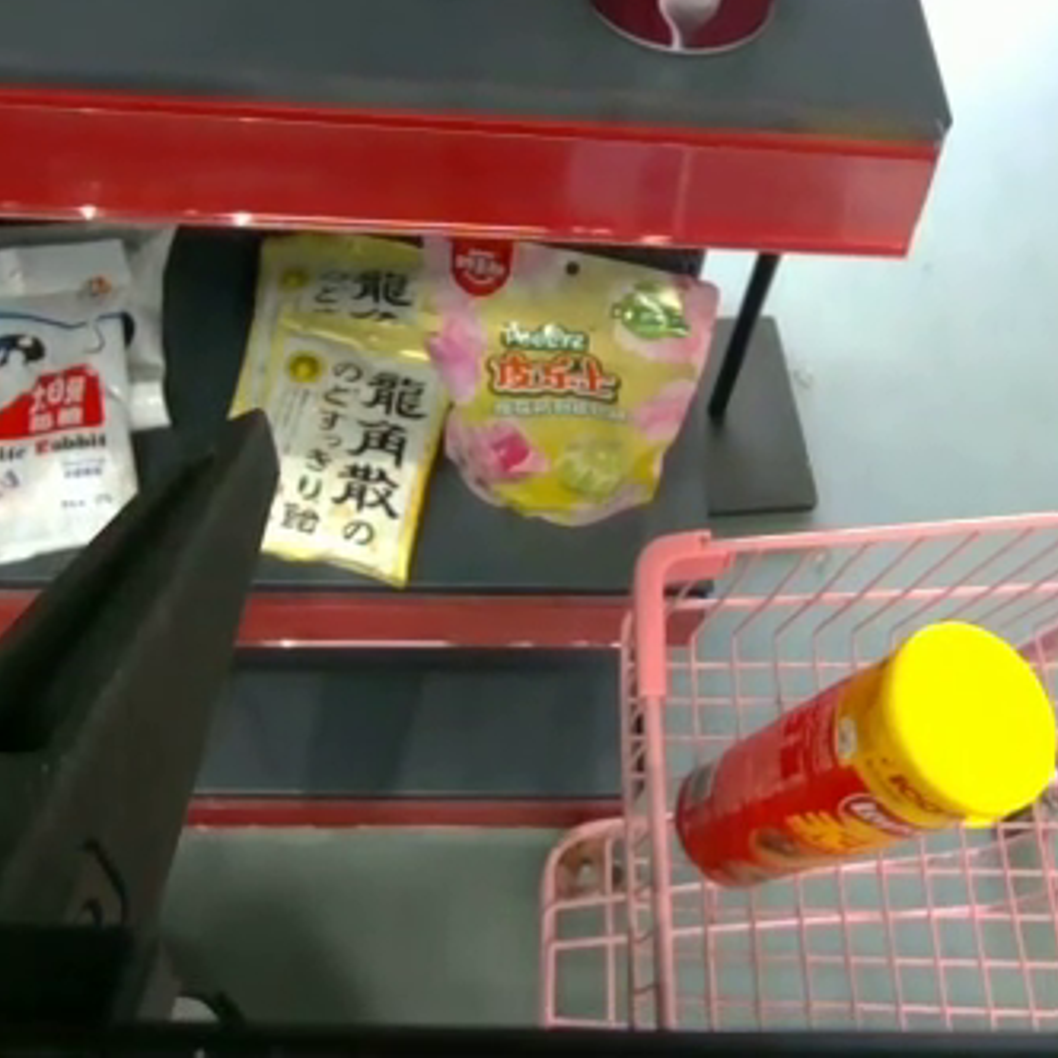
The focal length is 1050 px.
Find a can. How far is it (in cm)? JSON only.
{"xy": [909, 753], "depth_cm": 35.7}
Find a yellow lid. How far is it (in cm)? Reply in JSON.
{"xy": [967, 718], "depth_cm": 36.7}
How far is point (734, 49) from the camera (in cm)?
34.5
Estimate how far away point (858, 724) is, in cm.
38.2
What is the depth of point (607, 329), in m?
0.600
